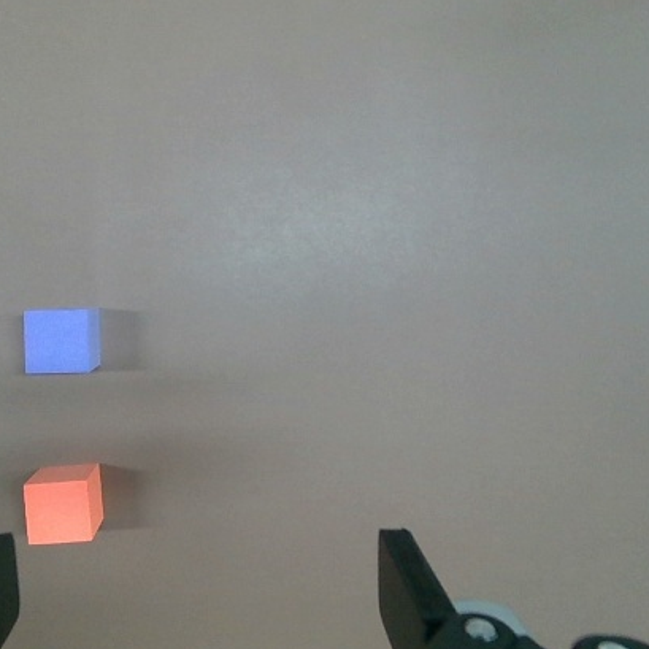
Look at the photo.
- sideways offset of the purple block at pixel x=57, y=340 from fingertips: left: 15.6 centimeters
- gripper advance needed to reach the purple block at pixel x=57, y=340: 41.7 centimeters
